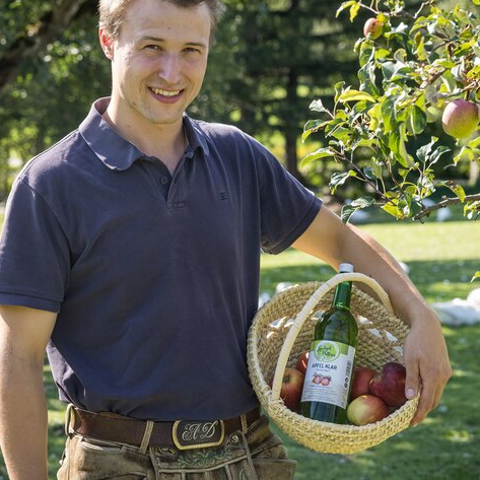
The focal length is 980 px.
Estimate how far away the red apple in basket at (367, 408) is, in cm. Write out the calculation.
Opposite edges: (346, 410), (389, 411)
Real size ~ 10.7 cm
Apparent size = sqrt((389 - 346)**2 + (411 - 410)**2) = 43 px
Distance = focal length * real size / apparent size = 980 * 10.7 / 43 = 243.9 cm
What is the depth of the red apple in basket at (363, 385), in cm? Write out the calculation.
Opposite edges: (363, 366), (363, 395)
Real size ~ 7.7 cm
Apparent size = 395 - 366 = 29 px
Distance = focal length * real size / apparent size = 980 * 7.7 / 29 = 260.2 cm
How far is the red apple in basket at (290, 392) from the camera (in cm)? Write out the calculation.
Opposite edges: (296, 368), (287, 407)
Real size ~ 10.5 cm
Apparent size = sqrt((296 - 287)**2 + (407 - 368)**2) = 40 px
Distance = focal length * real size / apparent size = 980 * 10.5 / 40 = 257.2 cm
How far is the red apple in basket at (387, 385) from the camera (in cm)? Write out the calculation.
Opposite edges: (393, 361), (393, 409)
Real size ~ 12.1 cm
Apparent size = 409 - 361 = 48 px
Distance = focal length * real size / apparent size = 980 * 12.1 / 48 = 247.0 cm
